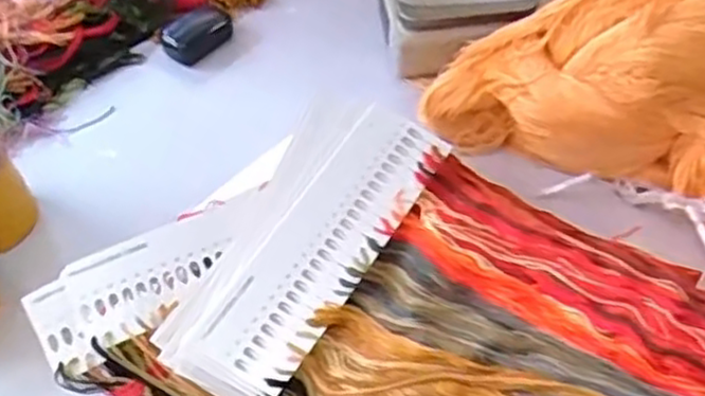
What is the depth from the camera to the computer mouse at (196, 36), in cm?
84.8
